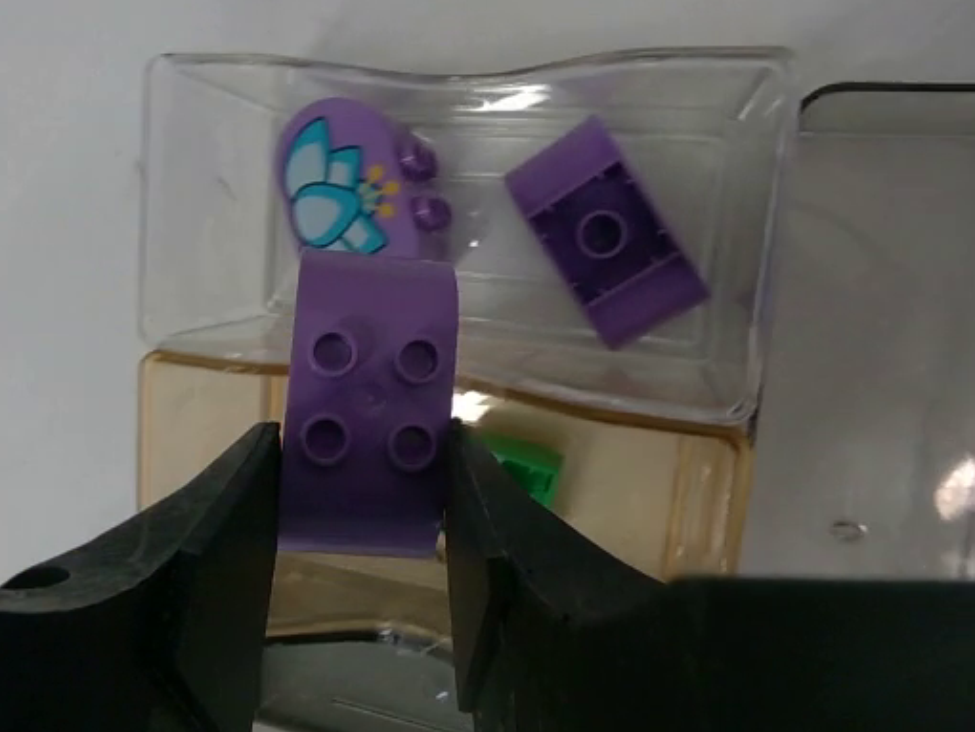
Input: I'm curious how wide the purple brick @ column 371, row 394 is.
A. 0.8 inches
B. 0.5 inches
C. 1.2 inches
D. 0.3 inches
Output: C. 1.2 inches
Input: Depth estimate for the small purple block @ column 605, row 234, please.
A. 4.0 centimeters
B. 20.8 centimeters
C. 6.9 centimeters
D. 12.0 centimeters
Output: B. 20.8 centimeters
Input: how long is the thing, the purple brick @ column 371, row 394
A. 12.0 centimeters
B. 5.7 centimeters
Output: B. 5.7 centimeters
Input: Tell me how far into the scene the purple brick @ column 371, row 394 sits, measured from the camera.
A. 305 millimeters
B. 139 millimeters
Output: B. 139 millimeters
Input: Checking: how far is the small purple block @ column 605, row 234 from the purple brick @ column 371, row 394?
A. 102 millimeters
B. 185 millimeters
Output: A. 102 millimeters
